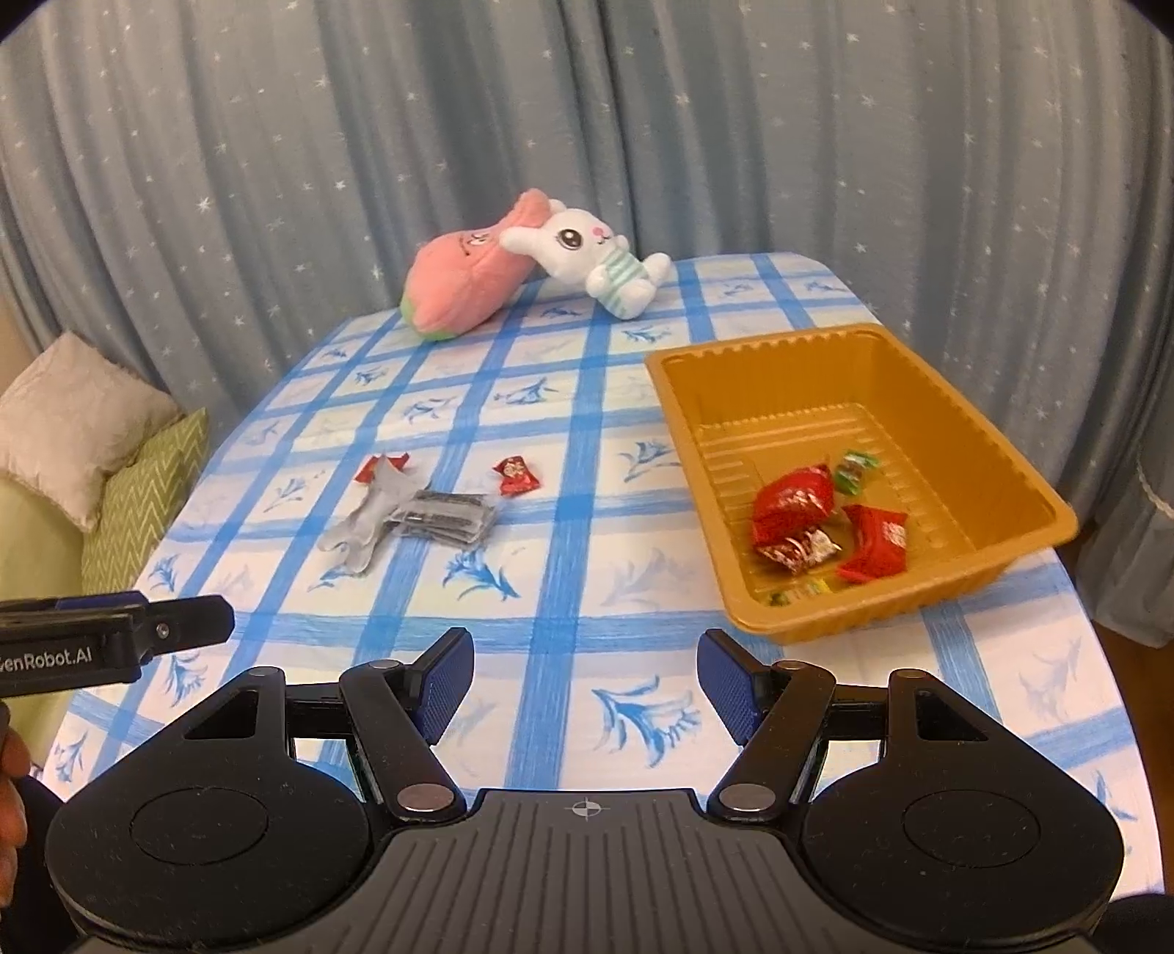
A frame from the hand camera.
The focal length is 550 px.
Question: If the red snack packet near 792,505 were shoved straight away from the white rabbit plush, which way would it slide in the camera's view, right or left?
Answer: Right

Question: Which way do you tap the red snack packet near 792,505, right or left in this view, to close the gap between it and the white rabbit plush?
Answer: Left

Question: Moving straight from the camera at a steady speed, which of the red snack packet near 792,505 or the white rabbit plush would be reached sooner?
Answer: The red snack packet

